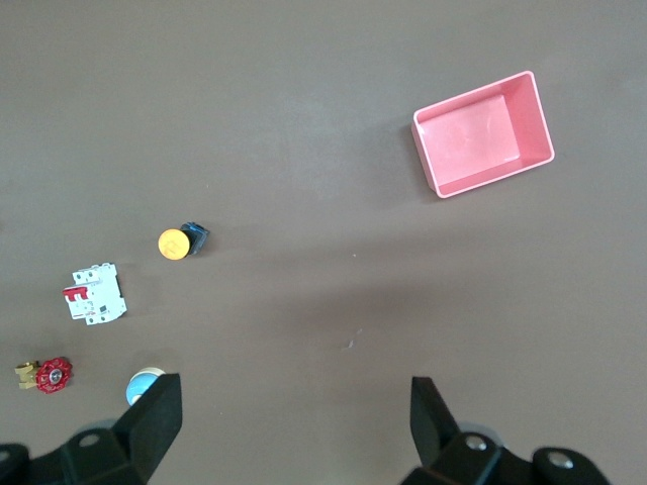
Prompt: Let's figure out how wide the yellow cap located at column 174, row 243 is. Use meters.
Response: 0.038

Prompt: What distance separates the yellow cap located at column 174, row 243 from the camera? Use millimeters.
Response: 486

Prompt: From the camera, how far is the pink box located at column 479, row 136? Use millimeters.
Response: 525

